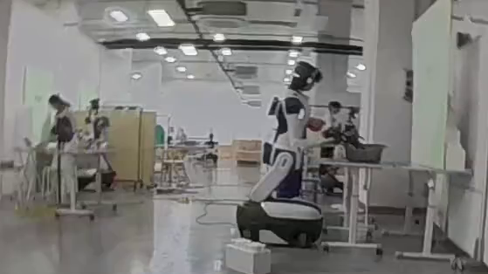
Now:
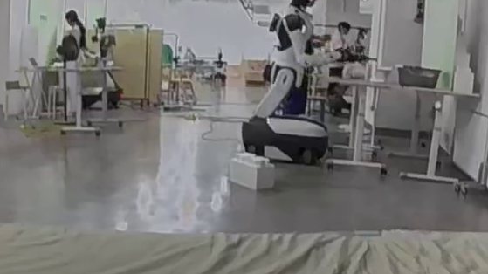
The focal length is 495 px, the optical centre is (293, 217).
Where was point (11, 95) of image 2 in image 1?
[6, 175]
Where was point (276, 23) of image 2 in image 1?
[275, 107]
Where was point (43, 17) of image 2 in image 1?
[38, 97]
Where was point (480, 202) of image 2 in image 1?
out of view
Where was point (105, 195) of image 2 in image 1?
out of view
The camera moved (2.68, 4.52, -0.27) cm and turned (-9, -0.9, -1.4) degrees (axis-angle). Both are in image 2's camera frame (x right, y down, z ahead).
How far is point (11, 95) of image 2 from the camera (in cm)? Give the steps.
Match in image 1: (6, 175)
Lens distortion: too large to triangulate
Depth by eye: about 600.7 cm
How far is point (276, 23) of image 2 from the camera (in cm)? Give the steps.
Match in image 1: (275, 107)
Lens distortion: too large to triangulate
Depth by eye: about 383.2 cm
